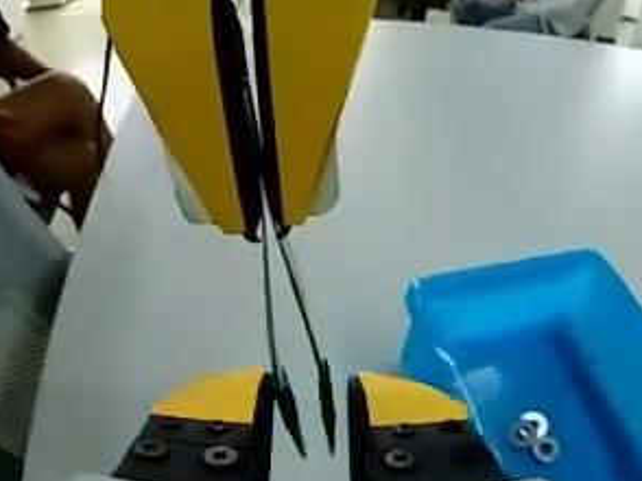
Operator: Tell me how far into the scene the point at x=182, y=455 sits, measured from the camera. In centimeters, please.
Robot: 7.2 cm.
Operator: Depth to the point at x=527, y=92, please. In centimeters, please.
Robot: 51.9 cm.
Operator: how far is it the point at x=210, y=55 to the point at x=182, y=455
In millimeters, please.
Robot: 68 mm.
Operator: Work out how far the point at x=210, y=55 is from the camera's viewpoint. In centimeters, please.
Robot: 6.9 cm.
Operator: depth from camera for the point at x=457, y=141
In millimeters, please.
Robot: 410 mm.
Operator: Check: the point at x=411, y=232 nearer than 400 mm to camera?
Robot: Yes.
